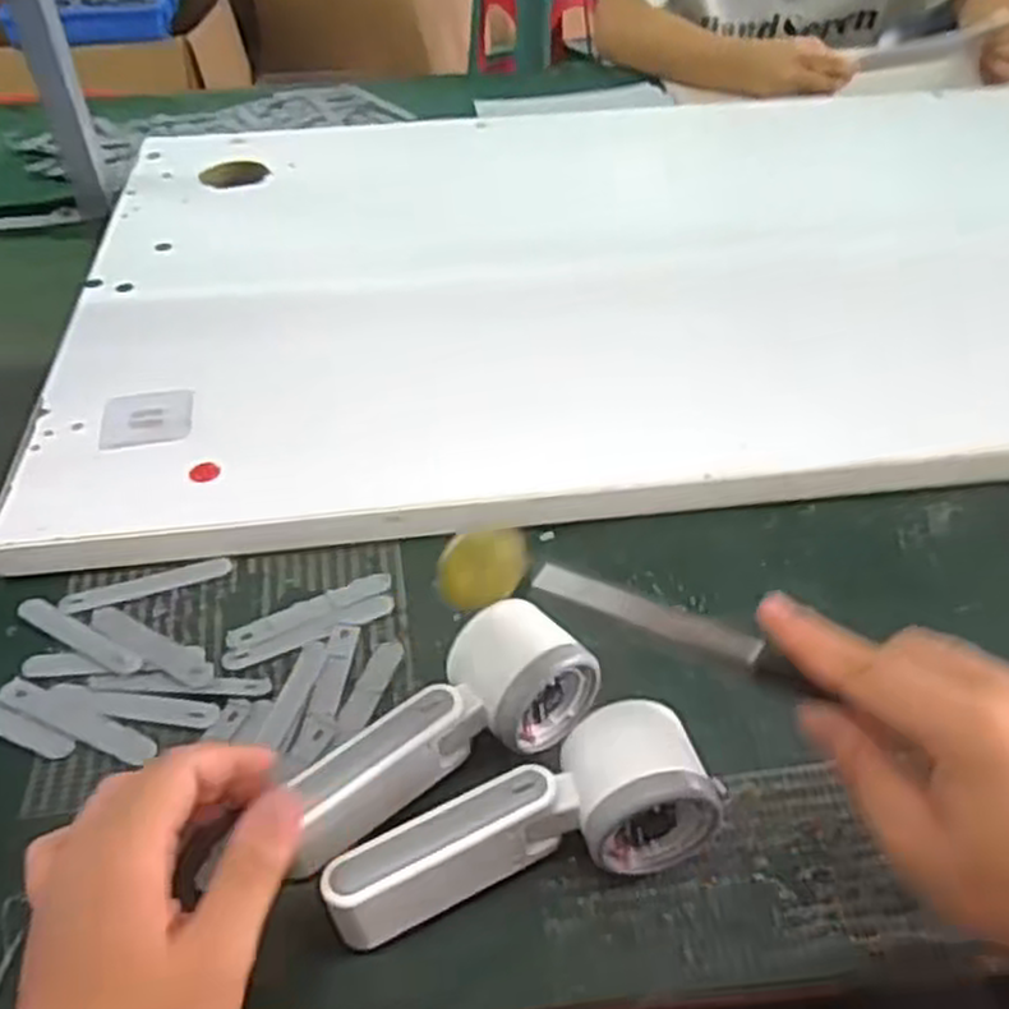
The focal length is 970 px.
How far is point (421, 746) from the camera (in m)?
0.419
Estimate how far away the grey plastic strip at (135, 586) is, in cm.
57.7
